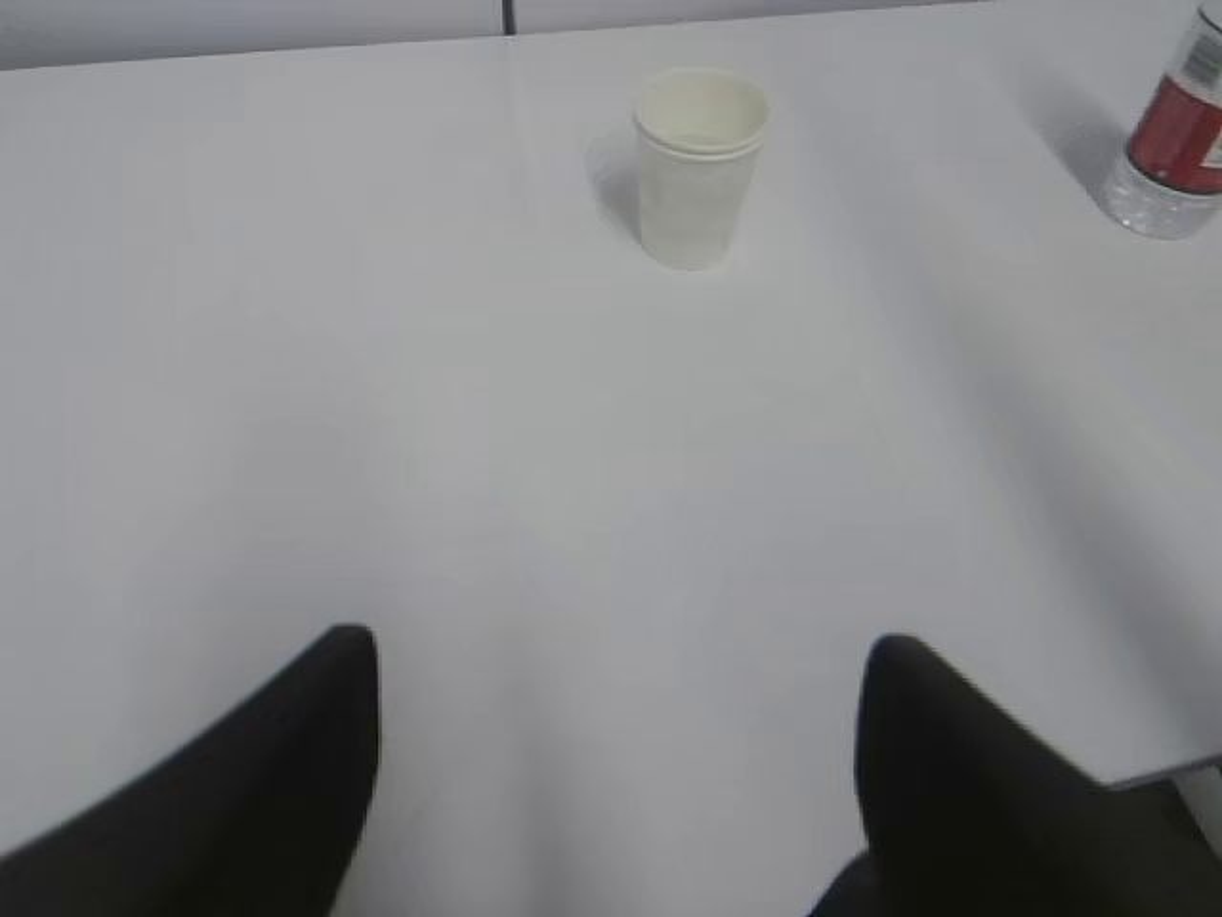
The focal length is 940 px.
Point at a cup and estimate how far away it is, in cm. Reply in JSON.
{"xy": [701, 119], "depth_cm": 50.8}
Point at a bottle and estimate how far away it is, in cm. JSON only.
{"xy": [1165, 182], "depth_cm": 52.1}
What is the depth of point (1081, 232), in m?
0.548
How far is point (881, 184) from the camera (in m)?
0.573
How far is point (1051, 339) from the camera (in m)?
0.488
